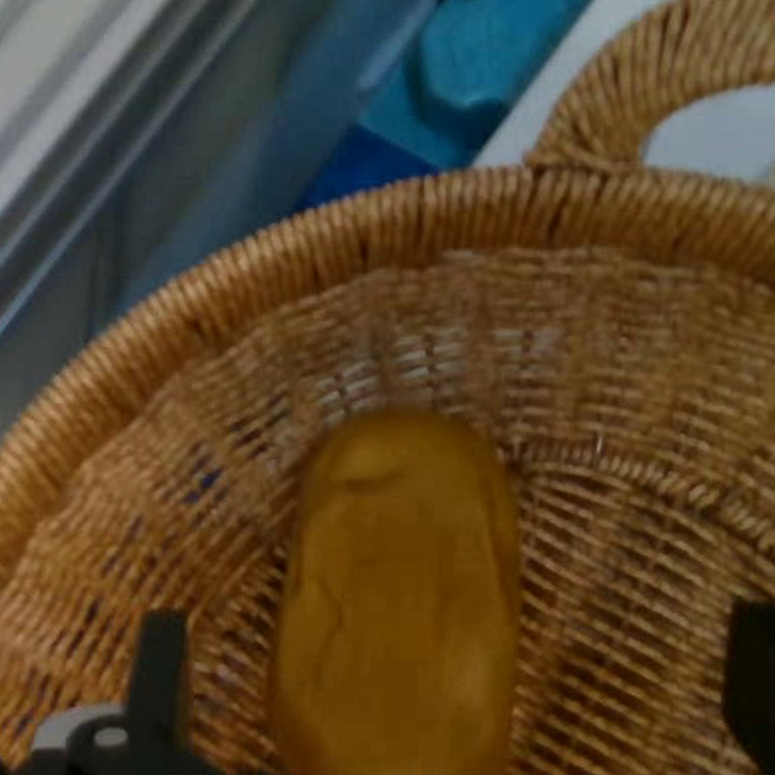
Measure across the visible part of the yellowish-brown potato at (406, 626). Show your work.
True size ≈ 4.7 cm
Edges: (280, 616), (515, 636)
Apparent size = √((515 - 280)² + (636 - 616)²) = 236 px
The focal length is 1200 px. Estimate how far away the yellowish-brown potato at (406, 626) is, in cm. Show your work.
Distance from the camera = focal length · true size / apparent size = 1200 · 4.7 / 236 = 23.9 cm
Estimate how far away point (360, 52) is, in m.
0.748
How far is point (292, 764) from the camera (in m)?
0.252
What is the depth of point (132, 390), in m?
0.266
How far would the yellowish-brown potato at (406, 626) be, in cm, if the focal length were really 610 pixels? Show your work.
Distance from the camera = focal length · true size / apparent size = 610 · 4.7 / 236 = 12.1 cm
